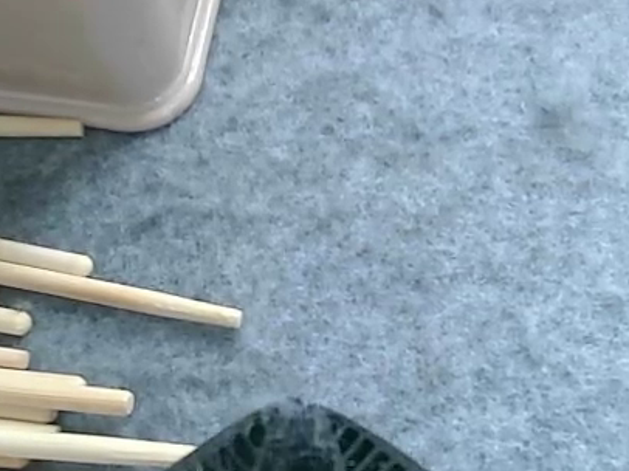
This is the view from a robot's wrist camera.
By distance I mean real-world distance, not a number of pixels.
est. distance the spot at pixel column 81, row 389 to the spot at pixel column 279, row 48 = 108mm
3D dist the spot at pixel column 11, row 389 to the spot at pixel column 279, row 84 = 104mm
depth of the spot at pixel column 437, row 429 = 156mm
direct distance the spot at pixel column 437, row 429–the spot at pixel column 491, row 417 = 13mm
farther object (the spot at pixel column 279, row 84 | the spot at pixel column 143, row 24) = the spot at pixel column 279, row 84
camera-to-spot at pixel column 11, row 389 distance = 155mm
